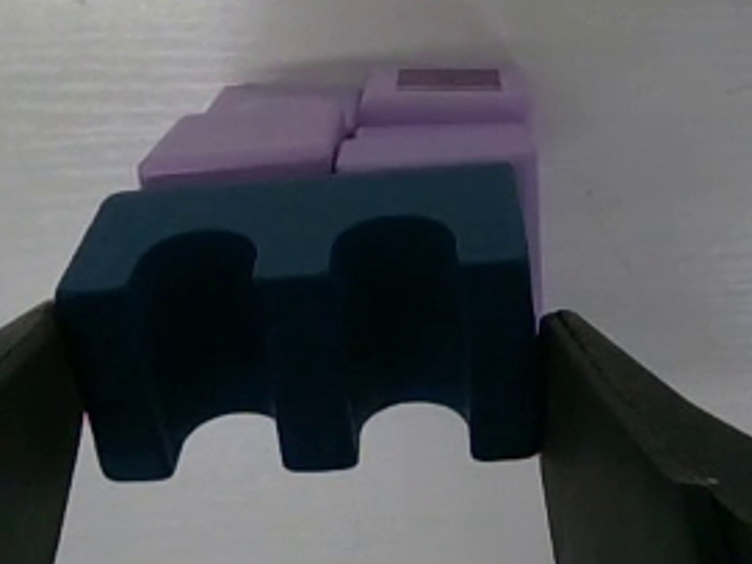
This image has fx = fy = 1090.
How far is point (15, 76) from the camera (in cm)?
22.3
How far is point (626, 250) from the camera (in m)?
0.225
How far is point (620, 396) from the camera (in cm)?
10.8
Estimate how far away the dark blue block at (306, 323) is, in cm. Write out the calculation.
Real span ≈ 5.9 cm
Opposite edges: (66, 338), (533, 310)
Span in pixels = sqrt((533 - 66)^2 + (338 - 310)^2) = 468 px
Distance from the camera = focal length * real span / span in pixels = 1090 * 5.9 / 468 = 13.7 cm
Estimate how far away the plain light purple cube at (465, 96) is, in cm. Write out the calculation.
Real span ≈ 2.8 cm
Opposite edges: (363, 96), (526, 96)
Span in pixels = 526 - 363 = 163 px
Distance from the camera = focal length * real span / span in pixels = 1090 * 2.8 / 163 = 18.7 cm
